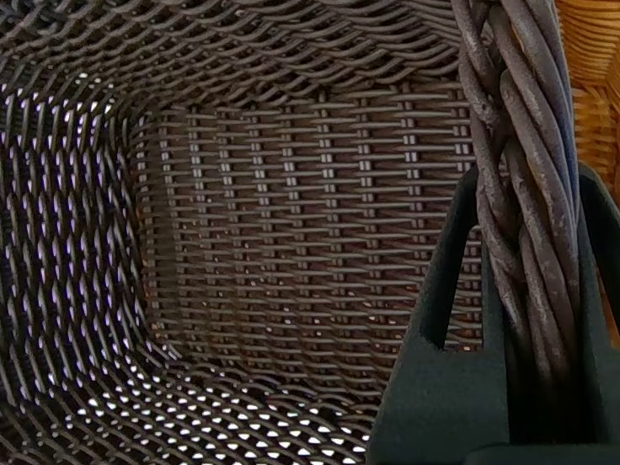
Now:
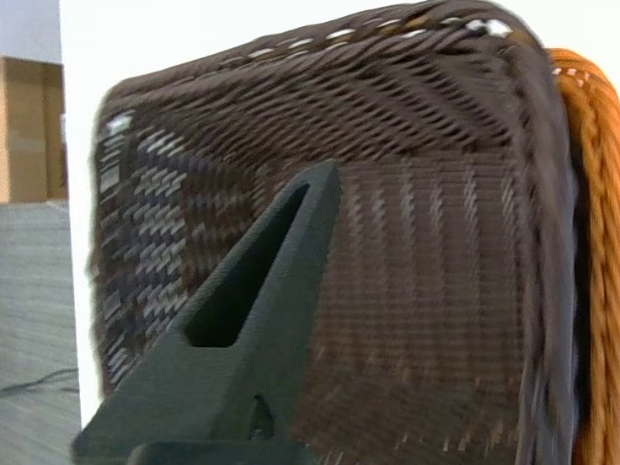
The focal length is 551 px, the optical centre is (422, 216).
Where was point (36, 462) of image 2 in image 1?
out of view
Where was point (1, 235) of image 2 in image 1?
out of view
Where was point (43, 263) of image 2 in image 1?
out of view
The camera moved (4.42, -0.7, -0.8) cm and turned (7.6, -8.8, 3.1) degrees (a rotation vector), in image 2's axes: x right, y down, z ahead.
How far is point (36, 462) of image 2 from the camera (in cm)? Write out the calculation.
Same point in image 1: out of view, so can't triangulate
Depth ~ 200.6 cm
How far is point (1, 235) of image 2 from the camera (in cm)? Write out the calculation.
Same point in image 1: out of view, so can't triangulate
Depth ~ 206.0 cm
